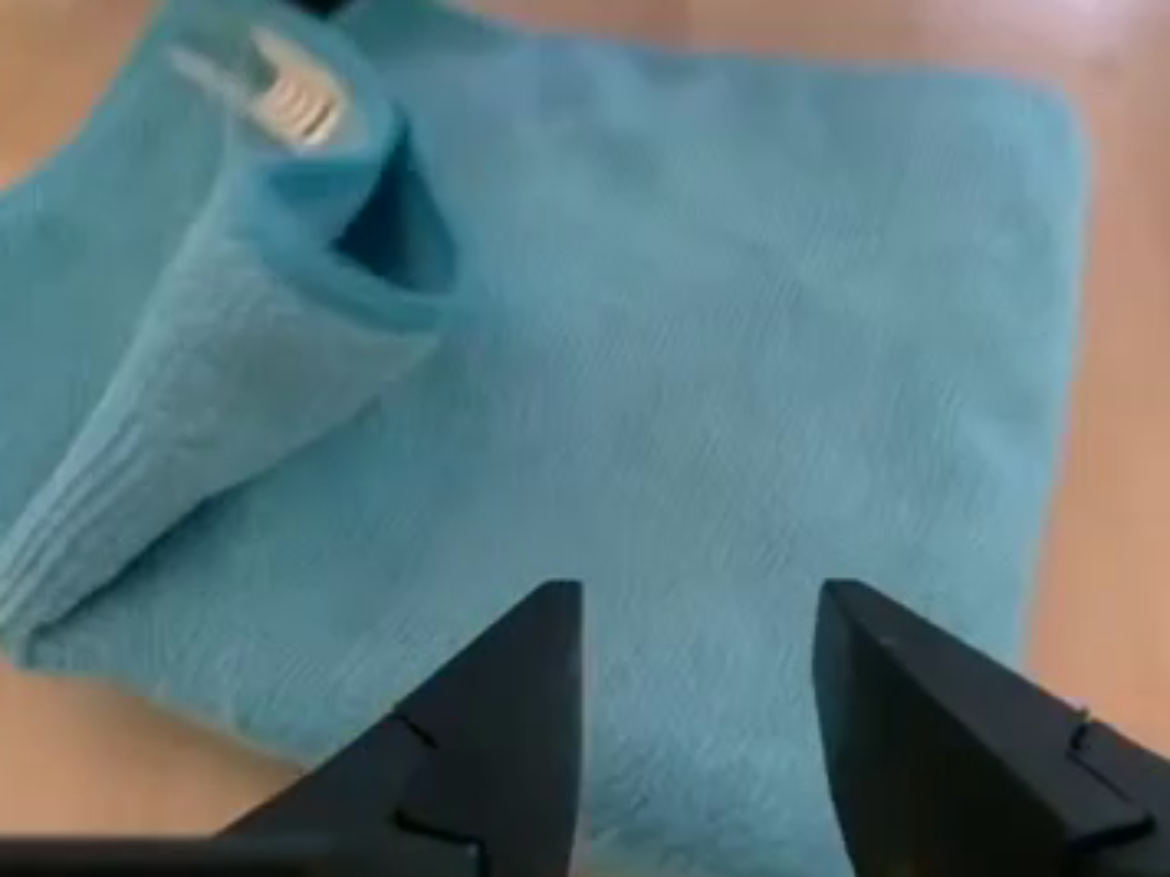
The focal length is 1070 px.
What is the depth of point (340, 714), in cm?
14.3
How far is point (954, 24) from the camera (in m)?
0.24
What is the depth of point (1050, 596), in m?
0.17
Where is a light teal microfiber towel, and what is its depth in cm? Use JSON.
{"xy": [616, 330], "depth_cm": 18.0}
